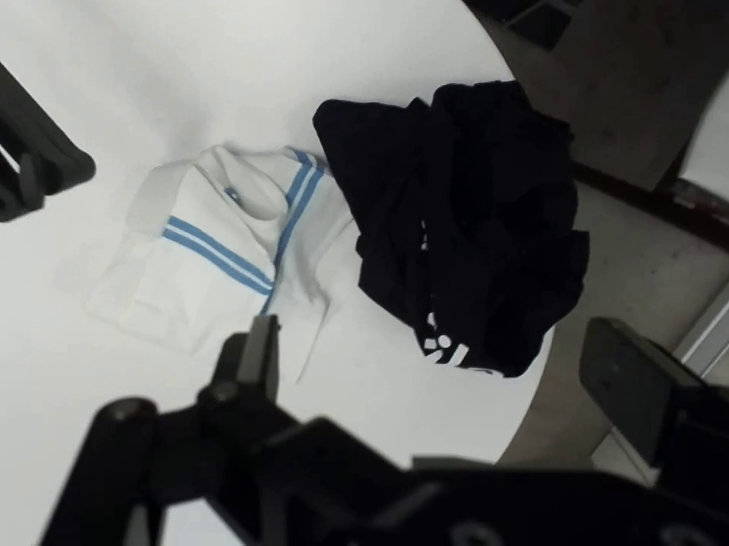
> What's the distance to the black shirt at pixel [474, 213] from the camera position?
about 52.8 cm
> Compare the depth of the towel at pixel [216, 280] and the spot at pixel [209, 516]. Which is farther?
the spot at pixel [209, 516]
> What's the distance to the spot at pixel [10, 500] from the camera position?
about 70.8 cm
> Find the depth of the spot at pixel [560, 95].
about 129.4 cm
